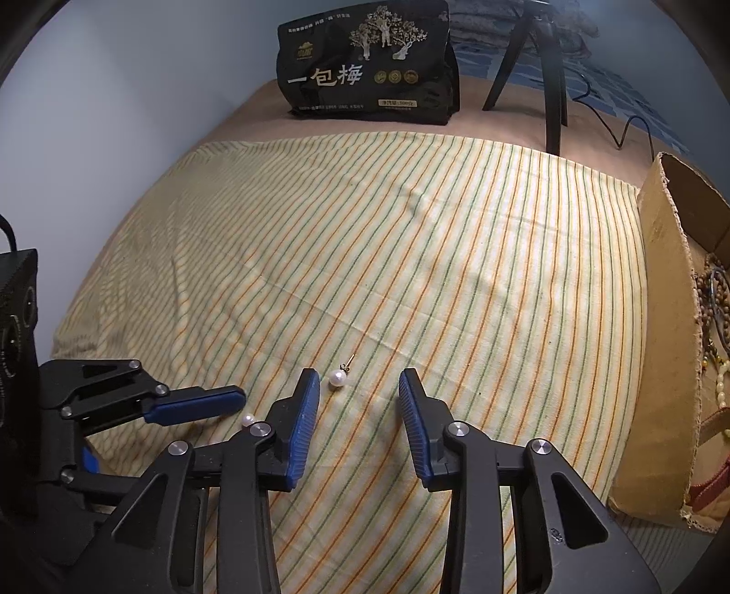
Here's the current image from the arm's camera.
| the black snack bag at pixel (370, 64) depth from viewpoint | 9.2 inches |
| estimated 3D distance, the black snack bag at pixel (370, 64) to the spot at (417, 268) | 10.4 inches |
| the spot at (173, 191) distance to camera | 11.7 inches |
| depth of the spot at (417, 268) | 6.3 inches |
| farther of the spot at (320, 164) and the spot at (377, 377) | The spot at (320, 164) |
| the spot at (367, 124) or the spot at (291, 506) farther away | The spot at (367, 124) |
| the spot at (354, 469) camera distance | 4.5 inches |
